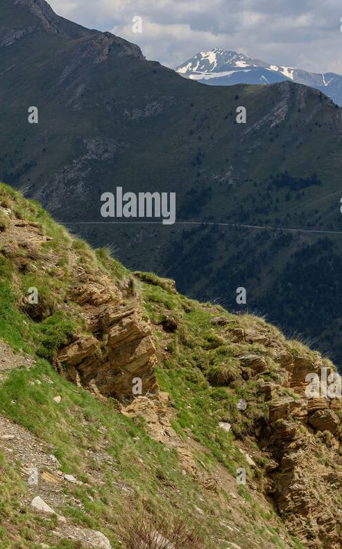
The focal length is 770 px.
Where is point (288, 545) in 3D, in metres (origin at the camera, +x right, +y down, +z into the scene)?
(3.11, 7.20, 21.00)

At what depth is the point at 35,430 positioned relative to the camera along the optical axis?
54.2 feet

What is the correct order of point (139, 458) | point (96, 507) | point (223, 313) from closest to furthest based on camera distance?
point (96, 507) → point (139, 458) → point (223, 313)

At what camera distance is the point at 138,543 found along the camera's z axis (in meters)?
14.2

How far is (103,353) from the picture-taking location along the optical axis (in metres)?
21.0

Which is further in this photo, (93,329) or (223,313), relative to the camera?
(223,313)

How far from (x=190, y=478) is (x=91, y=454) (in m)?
3.61

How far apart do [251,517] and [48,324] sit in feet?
24.2

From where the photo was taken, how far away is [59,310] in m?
21.3

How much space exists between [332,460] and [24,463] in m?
12.5

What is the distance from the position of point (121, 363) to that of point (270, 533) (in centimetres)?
594

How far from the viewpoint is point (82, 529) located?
1399 centimetres

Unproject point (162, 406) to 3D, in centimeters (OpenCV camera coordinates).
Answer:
(-24, 369, 2172)

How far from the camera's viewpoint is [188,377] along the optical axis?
80.1ft

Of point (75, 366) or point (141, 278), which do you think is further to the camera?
point (141, 278)

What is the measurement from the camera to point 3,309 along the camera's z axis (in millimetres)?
20484

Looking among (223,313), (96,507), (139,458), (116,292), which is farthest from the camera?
(223,313)

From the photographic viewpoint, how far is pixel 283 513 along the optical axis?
878 inches

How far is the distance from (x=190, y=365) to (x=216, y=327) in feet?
9.29

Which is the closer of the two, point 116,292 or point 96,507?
point 96,507

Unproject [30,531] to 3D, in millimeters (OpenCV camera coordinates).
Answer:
(-2343, 4285, 12954)

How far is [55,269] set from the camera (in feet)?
73.6

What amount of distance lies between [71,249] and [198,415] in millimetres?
6410
